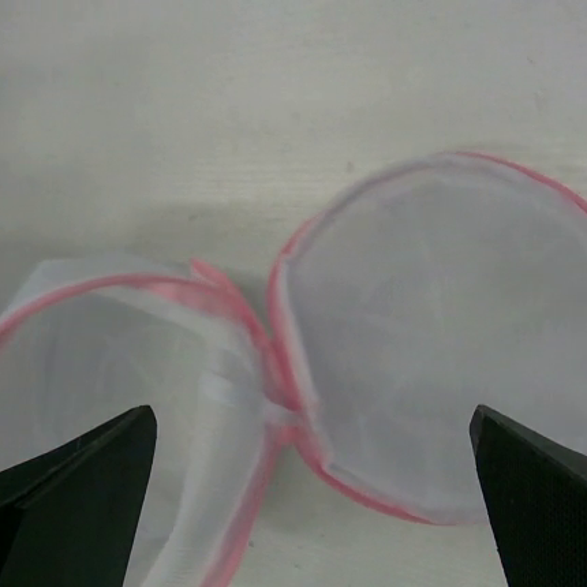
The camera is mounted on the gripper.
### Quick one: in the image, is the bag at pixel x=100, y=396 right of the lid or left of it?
Left

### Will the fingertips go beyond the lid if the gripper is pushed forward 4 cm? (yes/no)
No

